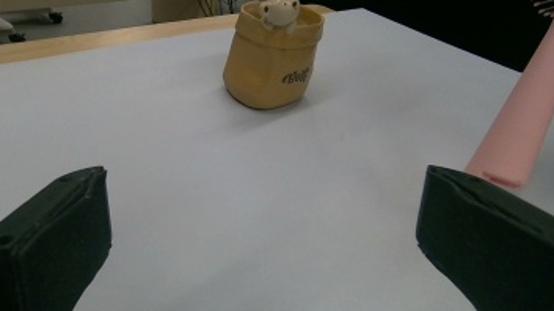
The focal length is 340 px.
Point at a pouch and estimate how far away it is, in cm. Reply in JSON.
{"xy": [275, 58], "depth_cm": 28.4}
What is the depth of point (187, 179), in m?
0.238
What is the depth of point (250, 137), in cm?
28.4
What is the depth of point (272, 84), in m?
0.296
